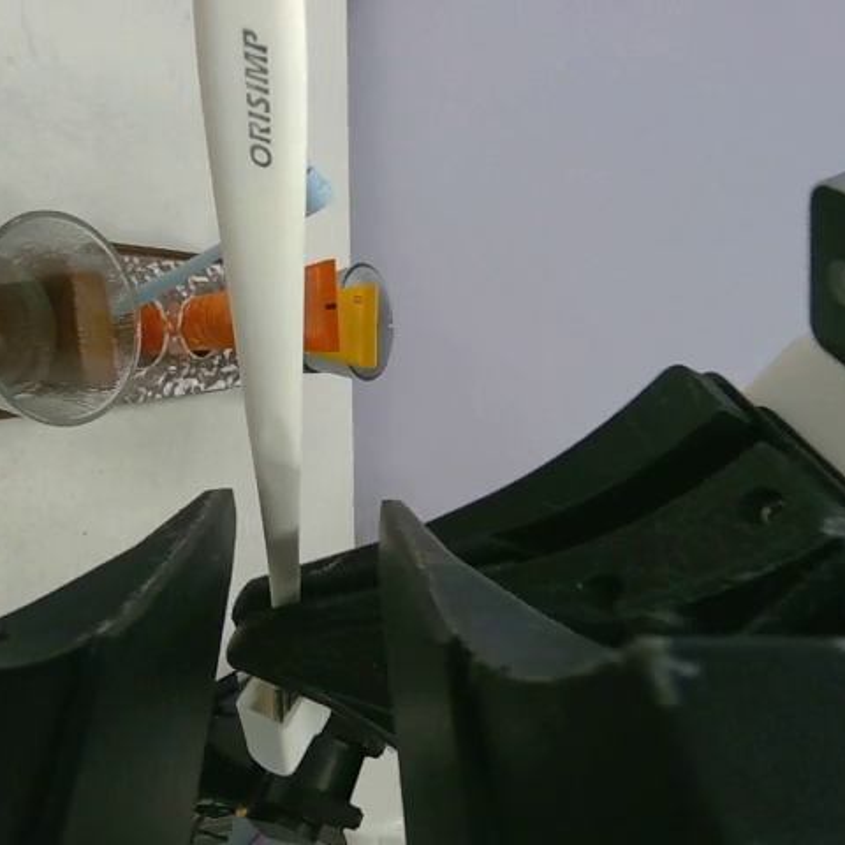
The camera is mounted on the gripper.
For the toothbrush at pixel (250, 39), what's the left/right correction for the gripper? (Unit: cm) Looks like 0.5 centimetres left.
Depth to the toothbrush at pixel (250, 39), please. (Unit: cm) Roughly 8.8 centimetres.
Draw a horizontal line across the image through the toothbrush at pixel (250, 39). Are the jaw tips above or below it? The jaw tips appear below the toothbrush at pixel (250, 39) in the image.
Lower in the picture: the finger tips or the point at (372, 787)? The point at (372, 787) is lower in the picture.
